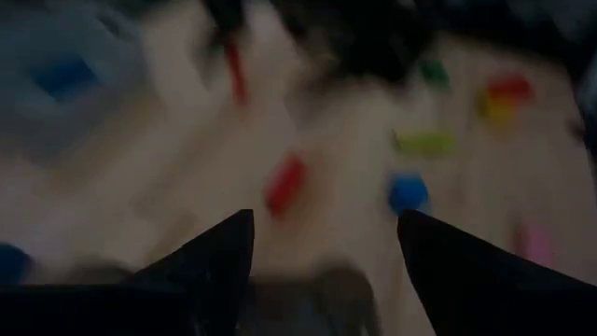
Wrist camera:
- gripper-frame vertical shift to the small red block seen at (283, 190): Down by 7.0 cm.
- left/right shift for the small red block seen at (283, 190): Left by 2.9 cm.
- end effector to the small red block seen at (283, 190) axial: 18.8 cm.
